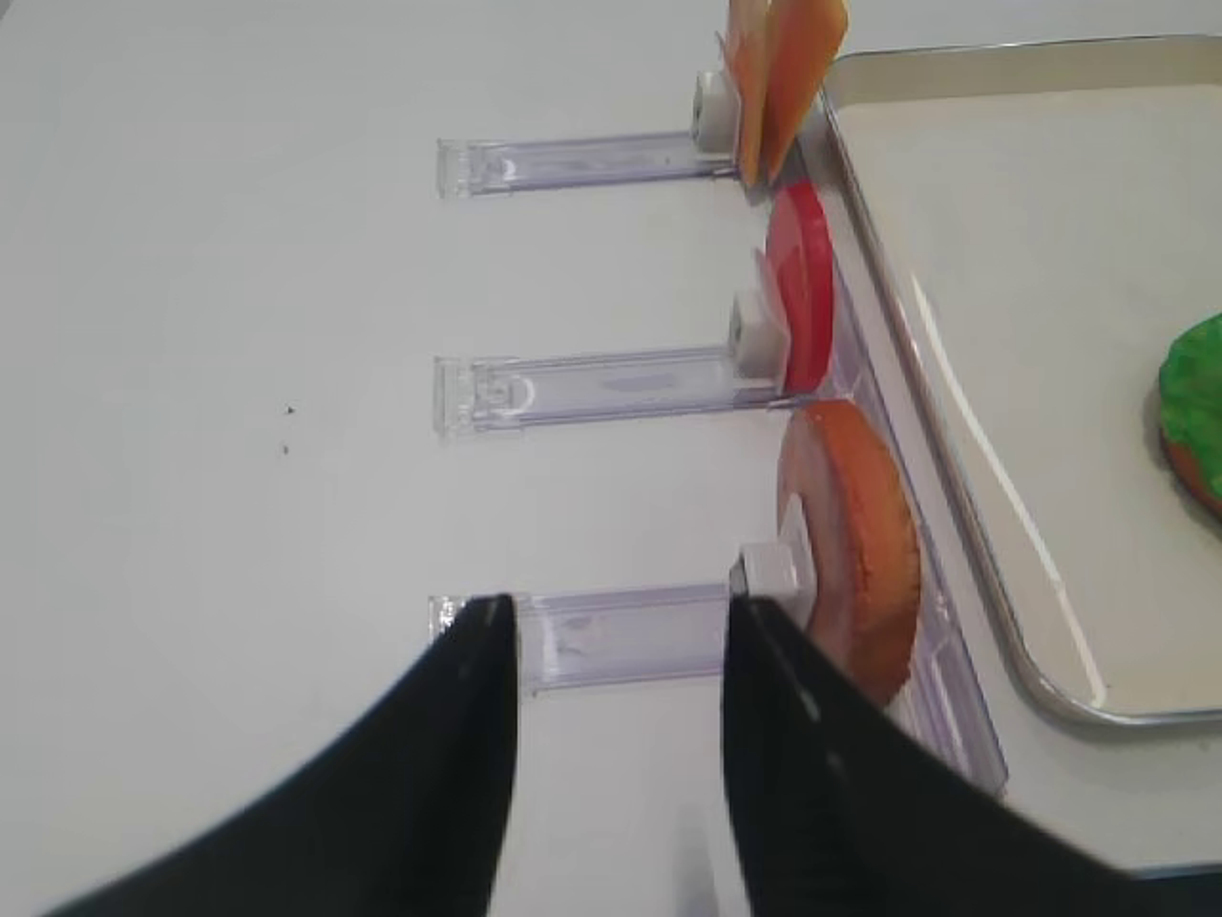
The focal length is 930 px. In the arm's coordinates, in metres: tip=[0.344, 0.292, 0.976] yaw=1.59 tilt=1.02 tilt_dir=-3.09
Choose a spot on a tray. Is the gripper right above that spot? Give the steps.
Tray: at (1033, 182)
Where the gripper would land: (648, 914)
Error right in the image ≈ 0.201 m
Error up in the image ≈ 0.324 m
Image right, in the arm's axes = (cos(yaw), sin(yaw)) = (cos(1.59), sin(1.59)) = (-0.019, 1.000)
Image up, in the arm's axes = (-sin(yaw), cos(yaw)) = (-1.000, -0.019)
Move = error right · image right + error up · image up = 0.201 · (-0.019, 1.000) + 0.324 · (-1.000, -0.019) = (-0.328, 0.195) m
New position = tip + move = (0.344, 0.292) + (-0.328, 0.195) = (0.016, 0.487) m
Length of the move = √((-0.328)² + 0.195²) = 0.382 m
Lined up (within 0.02 m)? 0.382 ≥ 0.02, so no
